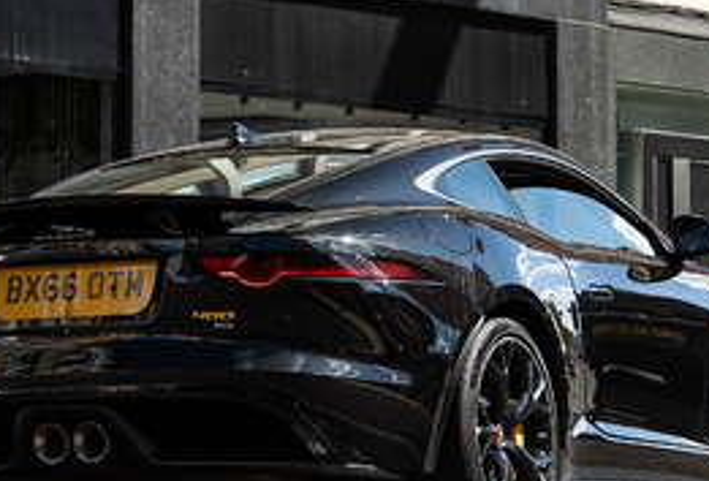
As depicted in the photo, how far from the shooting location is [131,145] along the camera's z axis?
1502 cm

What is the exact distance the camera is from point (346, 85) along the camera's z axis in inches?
642

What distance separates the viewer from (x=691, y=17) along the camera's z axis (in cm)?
1869

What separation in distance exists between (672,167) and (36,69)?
5898 millimetres

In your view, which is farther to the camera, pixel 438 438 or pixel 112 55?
pixel 112 55

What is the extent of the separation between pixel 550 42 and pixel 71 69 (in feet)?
14.2

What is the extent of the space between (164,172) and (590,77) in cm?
1022

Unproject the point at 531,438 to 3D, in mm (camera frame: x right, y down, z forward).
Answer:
(590, 662, 7923)

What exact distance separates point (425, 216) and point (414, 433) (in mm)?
730

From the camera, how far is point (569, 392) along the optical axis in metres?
8.06

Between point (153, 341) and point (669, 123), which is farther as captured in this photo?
point (669, 123)

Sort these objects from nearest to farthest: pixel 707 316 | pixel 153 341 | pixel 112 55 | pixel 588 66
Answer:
pixel 153 341 → pixel 707 316 → pixel 112 55 → pixel 588 66

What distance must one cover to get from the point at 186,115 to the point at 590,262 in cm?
726

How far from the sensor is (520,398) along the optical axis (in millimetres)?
7815

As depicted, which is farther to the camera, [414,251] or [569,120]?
[569,120]

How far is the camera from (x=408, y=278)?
7.32 meters

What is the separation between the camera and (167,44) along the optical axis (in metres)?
15.3

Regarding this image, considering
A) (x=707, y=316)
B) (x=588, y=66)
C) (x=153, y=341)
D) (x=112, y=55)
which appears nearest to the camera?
(x=153, y=341)

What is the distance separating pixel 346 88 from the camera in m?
16.3

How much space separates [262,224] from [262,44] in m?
8.95

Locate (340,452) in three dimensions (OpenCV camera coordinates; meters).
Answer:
(-0.04, 0.63, 7.09)

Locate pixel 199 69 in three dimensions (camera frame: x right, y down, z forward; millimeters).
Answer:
(-1011, -1117, 15507)

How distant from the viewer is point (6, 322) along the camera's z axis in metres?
7.24
